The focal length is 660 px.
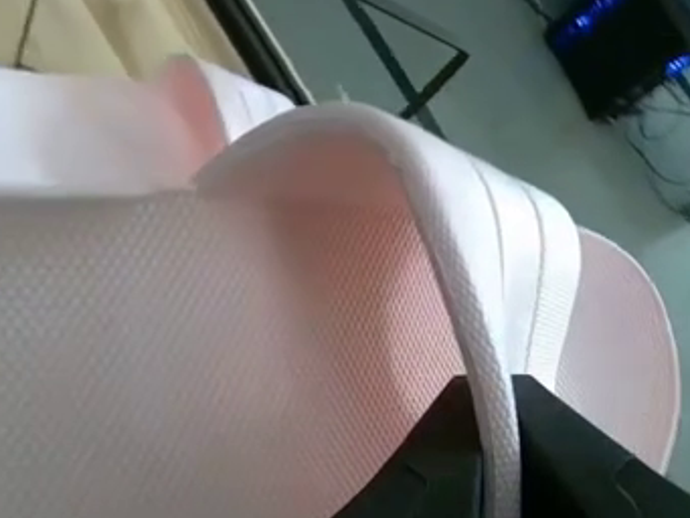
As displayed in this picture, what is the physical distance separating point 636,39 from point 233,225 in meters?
2.903

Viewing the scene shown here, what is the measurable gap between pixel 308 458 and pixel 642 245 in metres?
2.768

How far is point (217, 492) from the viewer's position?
0.131m

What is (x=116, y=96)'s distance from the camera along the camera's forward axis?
1.225 ft

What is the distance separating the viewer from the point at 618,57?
8.795ft

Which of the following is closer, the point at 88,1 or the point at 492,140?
the point at 88,1

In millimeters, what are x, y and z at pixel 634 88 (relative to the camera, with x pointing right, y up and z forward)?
(1229, 728, 2666)

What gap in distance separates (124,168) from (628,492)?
33.4cm

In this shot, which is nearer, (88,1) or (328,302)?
(328,302)

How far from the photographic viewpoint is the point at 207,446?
0.431 ft

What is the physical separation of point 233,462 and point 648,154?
321.3 centimetres

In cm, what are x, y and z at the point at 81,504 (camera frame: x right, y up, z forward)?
(-4.7, -4.5, 12.3)

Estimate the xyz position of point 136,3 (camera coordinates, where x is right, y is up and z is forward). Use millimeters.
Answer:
(-151, 189, 517)

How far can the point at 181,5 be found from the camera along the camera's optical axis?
21.33 inches

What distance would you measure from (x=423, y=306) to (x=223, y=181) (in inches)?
1.92

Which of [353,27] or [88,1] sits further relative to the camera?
[353,27]

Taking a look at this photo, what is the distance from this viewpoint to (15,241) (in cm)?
12.6

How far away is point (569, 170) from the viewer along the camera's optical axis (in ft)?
8.398

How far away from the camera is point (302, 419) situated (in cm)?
13.7

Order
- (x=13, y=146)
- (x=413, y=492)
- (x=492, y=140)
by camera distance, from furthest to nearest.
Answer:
(x=492, y=140) > (x=13, y=146) > (x=413, y=492)

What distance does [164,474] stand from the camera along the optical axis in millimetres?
128

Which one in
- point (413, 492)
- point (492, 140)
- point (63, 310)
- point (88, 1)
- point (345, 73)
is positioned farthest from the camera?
point (492, 140)

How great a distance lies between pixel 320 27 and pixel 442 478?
2205 mm
